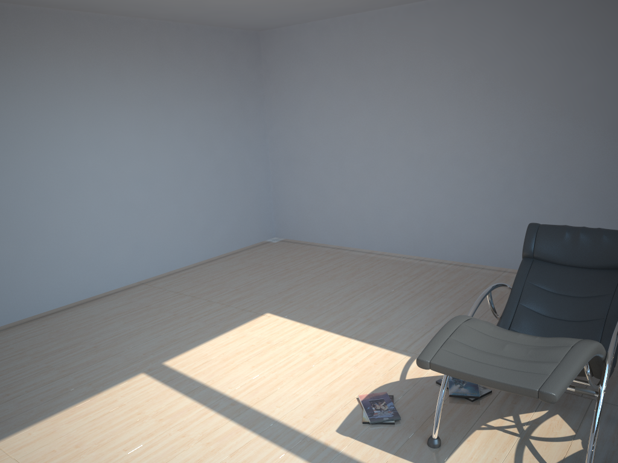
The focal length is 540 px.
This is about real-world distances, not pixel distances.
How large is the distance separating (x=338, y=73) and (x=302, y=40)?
0.73m

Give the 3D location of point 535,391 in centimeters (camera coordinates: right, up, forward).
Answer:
(93, -65, 219)

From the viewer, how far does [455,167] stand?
598 centimetres

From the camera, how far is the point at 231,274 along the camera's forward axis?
636cm

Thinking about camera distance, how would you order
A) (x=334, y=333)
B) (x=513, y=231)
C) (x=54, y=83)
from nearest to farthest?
(x=334, y=333) < (x=54, y=83) < (x=513, y=231)

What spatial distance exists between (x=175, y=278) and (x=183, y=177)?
48.5 inches

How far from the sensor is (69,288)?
5.51 m

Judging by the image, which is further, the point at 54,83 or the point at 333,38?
the point at 333,38

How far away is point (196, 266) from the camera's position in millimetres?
6802

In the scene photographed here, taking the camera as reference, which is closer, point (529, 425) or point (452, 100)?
point (529, 425)

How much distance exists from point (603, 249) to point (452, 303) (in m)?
1.69

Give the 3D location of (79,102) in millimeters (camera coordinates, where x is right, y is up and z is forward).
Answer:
(-2315, 1308, 5409)

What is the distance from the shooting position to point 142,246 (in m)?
6.15

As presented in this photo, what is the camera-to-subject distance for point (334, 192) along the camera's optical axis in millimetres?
7090

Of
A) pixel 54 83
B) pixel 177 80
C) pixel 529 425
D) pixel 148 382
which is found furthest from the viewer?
pixel 177 80

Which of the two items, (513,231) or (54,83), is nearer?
(54,83)

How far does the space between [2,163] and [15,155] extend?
139mm

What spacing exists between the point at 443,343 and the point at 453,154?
3.76 m

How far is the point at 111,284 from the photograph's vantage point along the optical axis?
5.88 metres

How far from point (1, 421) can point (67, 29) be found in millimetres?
3681

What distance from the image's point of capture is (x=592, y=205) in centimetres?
520

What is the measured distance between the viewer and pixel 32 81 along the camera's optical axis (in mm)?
5033

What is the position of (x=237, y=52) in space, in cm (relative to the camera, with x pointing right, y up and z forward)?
(-94, 235, 702)
